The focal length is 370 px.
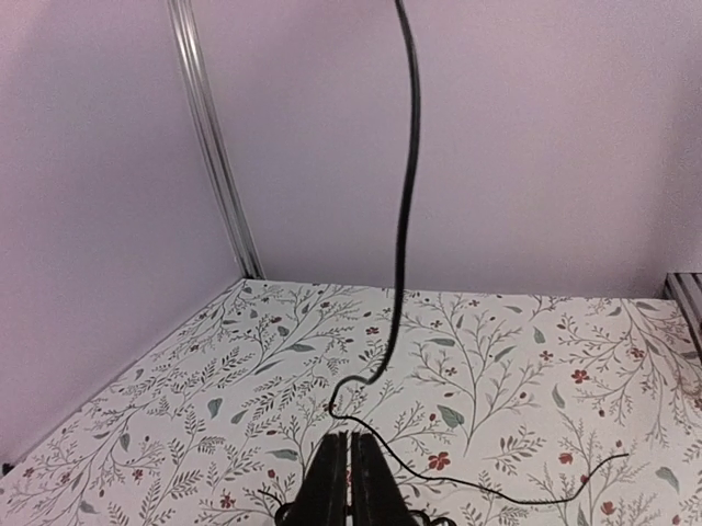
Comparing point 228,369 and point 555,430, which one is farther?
point 228,369

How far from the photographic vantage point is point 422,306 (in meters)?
0.480

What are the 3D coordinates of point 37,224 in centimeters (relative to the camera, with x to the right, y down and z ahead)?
(-41.4, -4.5, 38.0)

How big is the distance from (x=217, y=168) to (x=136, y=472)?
526mm

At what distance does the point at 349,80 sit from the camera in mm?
491

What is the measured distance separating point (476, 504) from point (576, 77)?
45.7 cm

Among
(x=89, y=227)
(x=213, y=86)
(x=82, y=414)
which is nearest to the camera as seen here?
(x=82, y=414)

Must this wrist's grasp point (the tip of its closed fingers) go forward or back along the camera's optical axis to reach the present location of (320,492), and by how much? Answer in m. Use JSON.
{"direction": "back", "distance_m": 0.029}

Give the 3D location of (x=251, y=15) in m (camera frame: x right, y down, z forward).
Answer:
(-0.155, -0.391, 0.504)

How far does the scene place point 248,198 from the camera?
67.6 cm

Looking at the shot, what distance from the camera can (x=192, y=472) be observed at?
29.2cm

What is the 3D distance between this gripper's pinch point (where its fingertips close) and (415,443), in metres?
0.230

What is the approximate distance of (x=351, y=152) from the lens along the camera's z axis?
1.781ft

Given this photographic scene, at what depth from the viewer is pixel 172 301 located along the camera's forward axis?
585mm

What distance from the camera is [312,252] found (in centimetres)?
66.2

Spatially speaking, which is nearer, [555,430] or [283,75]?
[555,430]

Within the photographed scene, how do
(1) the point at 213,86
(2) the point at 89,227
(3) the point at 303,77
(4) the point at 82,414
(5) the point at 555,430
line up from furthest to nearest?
(1) the point at 213,86 → (3) the point at 303,77 → (2) the point at 89,227 → (4) the point at 82,414 → (5) the point at 555,430

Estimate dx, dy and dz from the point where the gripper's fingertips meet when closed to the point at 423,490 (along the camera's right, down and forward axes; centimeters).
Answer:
(5.8, 12.6, 15.1)

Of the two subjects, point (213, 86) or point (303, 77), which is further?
point (213, 86)

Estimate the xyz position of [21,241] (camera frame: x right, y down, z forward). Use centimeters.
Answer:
(-42.5, -2.1, 35.9)

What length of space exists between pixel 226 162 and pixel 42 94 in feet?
1.171

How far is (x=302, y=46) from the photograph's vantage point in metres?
0.497

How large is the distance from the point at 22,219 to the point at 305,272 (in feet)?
1.594

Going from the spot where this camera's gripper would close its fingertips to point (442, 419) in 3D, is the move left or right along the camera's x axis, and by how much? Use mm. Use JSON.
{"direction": "right", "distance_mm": 85}

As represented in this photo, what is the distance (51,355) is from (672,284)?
0.854 m

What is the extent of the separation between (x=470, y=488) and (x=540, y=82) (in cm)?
43.8

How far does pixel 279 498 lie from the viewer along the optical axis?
0.260 metres
